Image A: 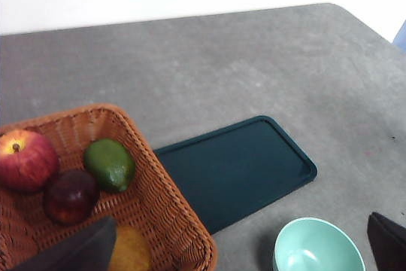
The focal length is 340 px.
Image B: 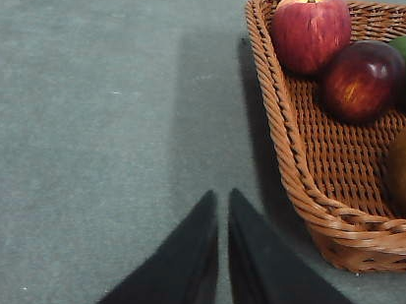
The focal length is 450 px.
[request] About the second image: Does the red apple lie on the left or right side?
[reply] right
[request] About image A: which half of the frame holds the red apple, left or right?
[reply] left
